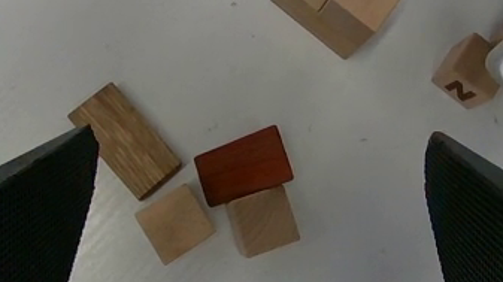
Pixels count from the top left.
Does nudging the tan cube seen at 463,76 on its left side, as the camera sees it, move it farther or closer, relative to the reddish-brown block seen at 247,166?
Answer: Farther
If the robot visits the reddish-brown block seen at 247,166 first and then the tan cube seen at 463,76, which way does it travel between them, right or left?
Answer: Right
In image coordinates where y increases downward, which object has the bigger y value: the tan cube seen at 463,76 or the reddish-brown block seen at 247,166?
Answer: The reddish-brown block
